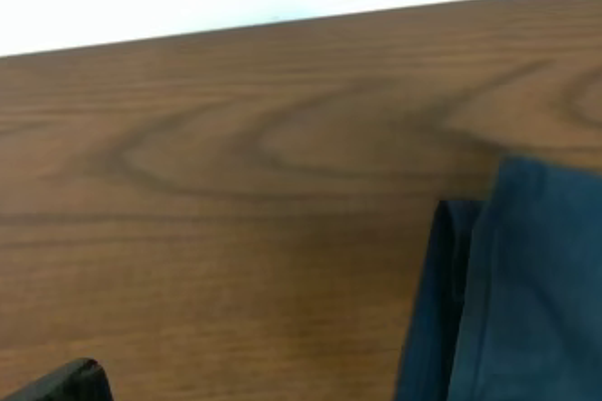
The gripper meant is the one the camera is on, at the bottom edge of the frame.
Query: In the approach direction, what's the distance between the fingertips and the navy fabric at column 597, row 277, in centimetres?
Result: 19.0 cm
Query: The navy fabric at column 597, row 277 - right of the hand or not?
Result: Yes
